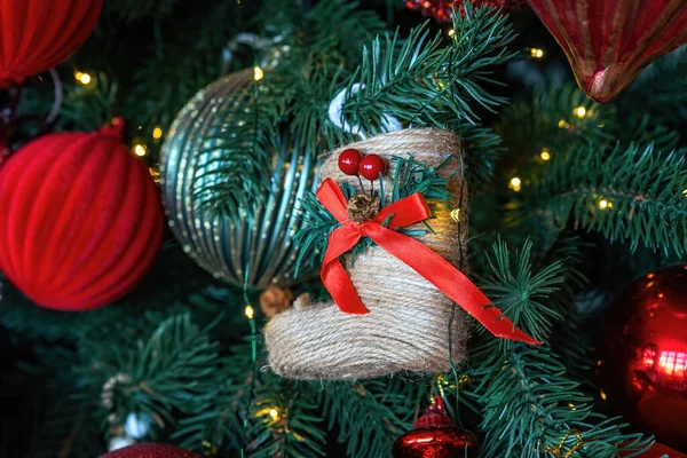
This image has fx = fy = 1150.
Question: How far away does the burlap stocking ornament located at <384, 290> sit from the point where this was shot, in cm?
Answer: 44.2 centimetres.

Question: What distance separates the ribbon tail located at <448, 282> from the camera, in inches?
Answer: 16.9 inches.

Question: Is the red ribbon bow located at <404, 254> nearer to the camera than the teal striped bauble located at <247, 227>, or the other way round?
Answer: The red ribbon bow.

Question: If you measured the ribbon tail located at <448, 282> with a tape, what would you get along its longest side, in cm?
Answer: 7.6 centimetres.

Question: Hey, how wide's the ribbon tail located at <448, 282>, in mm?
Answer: 9 millimetres.

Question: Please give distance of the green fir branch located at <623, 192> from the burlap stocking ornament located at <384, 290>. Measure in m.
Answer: 0.119 metres.

